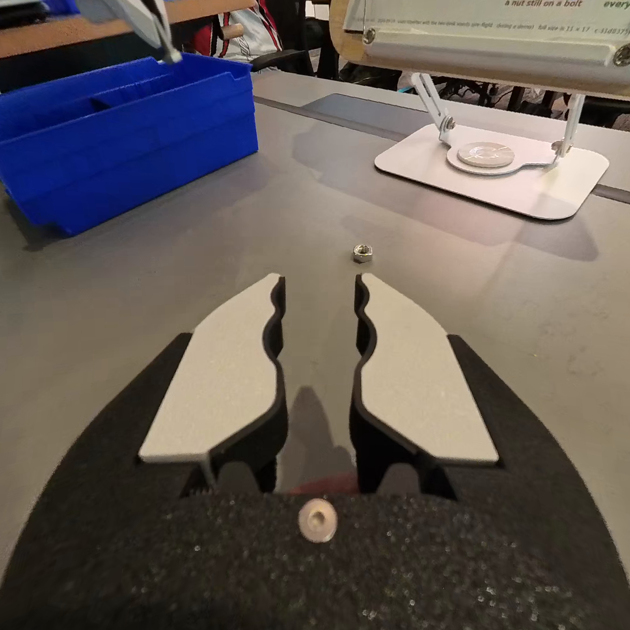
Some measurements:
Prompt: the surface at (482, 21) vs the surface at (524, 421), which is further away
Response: surface at (482, 21)

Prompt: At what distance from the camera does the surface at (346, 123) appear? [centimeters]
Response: 49.5

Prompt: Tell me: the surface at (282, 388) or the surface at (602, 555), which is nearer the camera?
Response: surface at (602, 555)

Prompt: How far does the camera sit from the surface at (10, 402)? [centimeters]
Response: 22.4

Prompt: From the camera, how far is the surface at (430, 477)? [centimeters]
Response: 6.4

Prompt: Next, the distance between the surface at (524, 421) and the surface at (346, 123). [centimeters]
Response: 54.0

